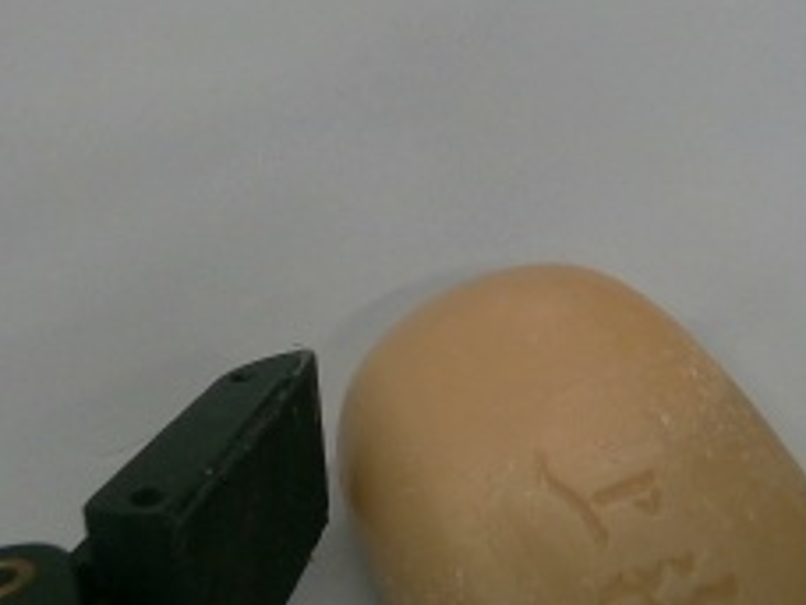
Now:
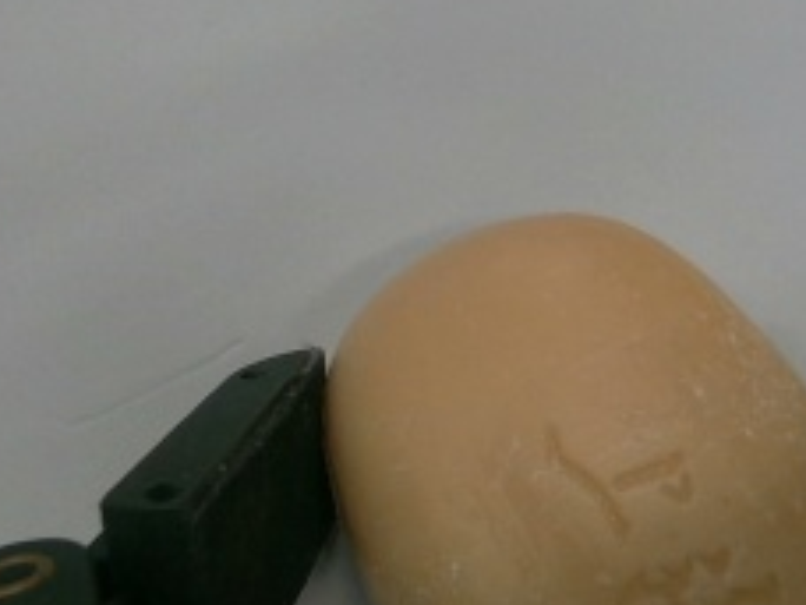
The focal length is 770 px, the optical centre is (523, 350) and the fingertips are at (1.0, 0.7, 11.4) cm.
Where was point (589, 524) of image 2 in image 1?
[574, 535]
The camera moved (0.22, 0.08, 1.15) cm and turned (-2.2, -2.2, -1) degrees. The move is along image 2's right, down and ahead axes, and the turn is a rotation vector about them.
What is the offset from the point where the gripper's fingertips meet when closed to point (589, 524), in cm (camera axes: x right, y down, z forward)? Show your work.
In image 1: (574, 535)
Lens distortion: small
Corrected for the turn = (574, 535) rotated by (2.2, 2.2, 1) degrees = (600, 506)
Parallax in y = 506 - 524 = -18 px
Pixels from centre = 506 - 350 = 156 px
Depth = (focal length · move down - pixels from centre · move ahead) / parallax = (770 · 0.08 - 156 · 1.15) / (-18) = (61.6 - 179.4) / (-18) = -117.8 / (-18) = 6.5 cm
Right of the camera = (x - centre x) · depth / focal length = (589 - 523) · 6.5 / 770 = 0.6 cm
Down from the camera = (y - centre y) · depth / focal length = (524 - 350) · 6.5 / 770 = 1.5 cm
From the fingertips = (right, down, depth) - fingertips = (0.6, 1.5, 6.5) - (1.0, 0.7, 11.4) = (-0.4, 0.8, -4.9) cm
Is that point where the fingertips would close? maybe
